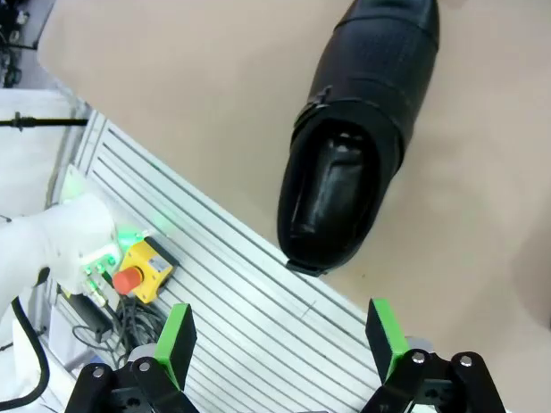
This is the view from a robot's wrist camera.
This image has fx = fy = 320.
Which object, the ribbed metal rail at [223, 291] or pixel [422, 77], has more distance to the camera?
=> the ribbed metal rail at [223, 291]
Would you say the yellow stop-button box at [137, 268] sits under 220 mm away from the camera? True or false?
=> false
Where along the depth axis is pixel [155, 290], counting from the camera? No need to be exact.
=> roughly 510 mm
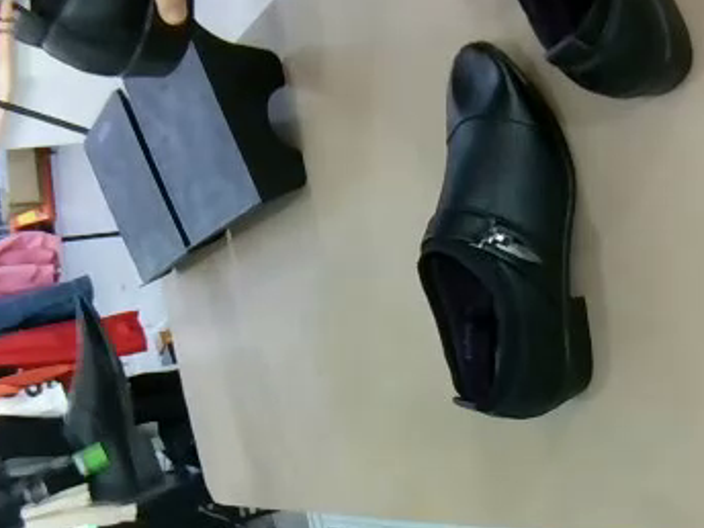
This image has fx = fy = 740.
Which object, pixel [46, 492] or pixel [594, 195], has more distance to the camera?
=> pixel [46, 492]
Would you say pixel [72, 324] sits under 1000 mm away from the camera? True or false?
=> false
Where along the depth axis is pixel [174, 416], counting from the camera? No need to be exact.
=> roughly 2277 mm
